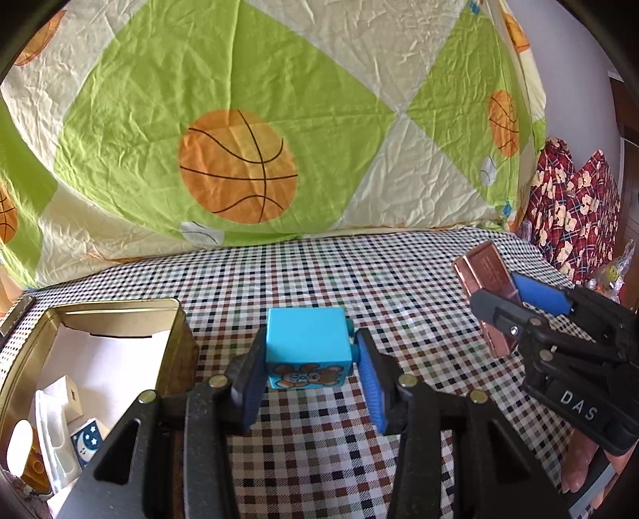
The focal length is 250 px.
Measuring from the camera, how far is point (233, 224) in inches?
12.56

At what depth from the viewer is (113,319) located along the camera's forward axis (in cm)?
17.7

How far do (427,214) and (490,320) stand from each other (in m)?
0.33

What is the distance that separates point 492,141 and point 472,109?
8.9 centimetres

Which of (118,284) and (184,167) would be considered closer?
(184,167)

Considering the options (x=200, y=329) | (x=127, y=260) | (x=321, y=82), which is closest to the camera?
(x=200, y=329)

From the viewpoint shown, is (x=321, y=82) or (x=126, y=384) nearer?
(x=126, y=384)

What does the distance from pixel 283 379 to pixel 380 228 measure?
1.118 feet

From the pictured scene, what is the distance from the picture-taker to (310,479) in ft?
0.35

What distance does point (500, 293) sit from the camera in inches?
4.89

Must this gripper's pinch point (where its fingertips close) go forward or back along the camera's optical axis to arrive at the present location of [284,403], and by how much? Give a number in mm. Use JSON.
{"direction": "forward", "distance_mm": 28}

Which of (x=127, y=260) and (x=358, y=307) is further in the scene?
(x=127, y=260)

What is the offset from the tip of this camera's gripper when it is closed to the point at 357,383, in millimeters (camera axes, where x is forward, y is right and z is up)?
(42, 35, -50)

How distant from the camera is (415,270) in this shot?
1.020 feet

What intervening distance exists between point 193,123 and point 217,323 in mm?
237

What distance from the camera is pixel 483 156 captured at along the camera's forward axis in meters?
0.36

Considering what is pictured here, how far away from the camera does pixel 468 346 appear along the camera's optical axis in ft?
0.64

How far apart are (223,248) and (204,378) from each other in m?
0.24

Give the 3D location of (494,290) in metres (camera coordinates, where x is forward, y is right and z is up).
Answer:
(0.124, 0.116, -0.011)

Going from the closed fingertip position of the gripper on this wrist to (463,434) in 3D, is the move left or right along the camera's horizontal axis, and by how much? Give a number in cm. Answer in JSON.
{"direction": "right", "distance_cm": 4.8}

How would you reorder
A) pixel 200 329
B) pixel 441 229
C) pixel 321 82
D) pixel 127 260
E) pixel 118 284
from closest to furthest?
pixel 200 329 → pixel 321 82 → pixel 118 284 → pixel 127 260 → pixel 441 229

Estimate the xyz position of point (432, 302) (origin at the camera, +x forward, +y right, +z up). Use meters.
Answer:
(0.253, 0.136, -0.033)

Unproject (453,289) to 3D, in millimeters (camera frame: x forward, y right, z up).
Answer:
(275, 181, -21)

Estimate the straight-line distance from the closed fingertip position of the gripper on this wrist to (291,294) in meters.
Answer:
0.14

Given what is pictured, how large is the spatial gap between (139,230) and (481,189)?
24.61 inches

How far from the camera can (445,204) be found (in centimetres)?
39.3

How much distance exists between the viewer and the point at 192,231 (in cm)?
31.8
